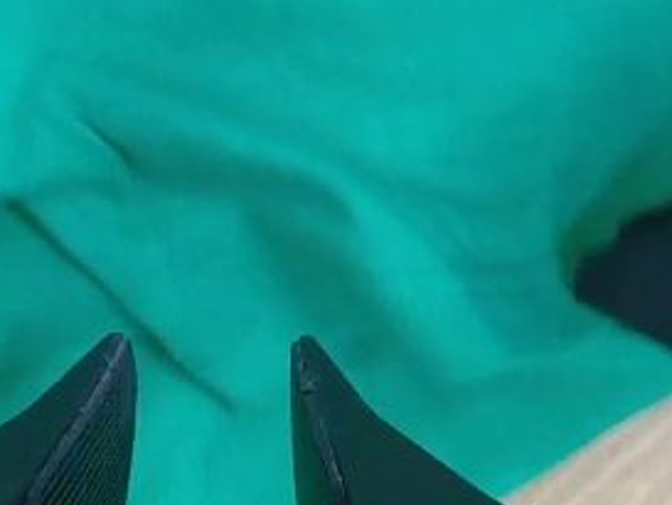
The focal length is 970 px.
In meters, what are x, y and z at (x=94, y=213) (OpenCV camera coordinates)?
(-0.047, -0.008, 0.184)

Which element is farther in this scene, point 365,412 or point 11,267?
point 11,267

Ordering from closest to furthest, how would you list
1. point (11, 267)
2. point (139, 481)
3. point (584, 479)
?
point (11, 267), point (139, 481), point (584, 479)

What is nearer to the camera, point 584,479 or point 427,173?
point 427,173

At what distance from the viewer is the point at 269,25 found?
0.196m

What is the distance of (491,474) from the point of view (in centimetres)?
24.0

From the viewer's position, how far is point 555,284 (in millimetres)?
234

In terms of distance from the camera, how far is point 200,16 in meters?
0.189

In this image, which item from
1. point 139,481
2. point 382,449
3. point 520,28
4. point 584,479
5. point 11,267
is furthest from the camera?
point 584,479

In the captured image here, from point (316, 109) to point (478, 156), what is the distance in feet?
0.139

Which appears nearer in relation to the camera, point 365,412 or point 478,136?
point 365,412

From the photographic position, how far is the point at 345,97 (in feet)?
0.679

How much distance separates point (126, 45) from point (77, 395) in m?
0.089

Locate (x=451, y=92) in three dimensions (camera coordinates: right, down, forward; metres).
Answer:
(0.025, -0.036, 0.217)

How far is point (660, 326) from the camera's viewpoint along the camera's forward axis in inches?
7.91

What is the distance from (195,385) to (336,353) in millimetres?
33

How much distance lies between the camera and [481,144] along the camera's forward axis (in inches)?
8.78

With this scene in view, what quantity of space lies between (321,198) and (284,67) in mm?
29

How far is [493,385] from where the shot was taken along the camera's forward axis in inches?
9.29

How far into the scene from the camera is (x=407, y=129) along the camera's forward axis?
0.705 feet

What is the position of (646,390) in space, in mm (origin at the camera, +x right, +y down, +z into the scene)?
(80, 36, 258)

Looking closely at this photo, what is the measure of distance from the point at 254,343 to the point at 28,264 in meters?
0.052
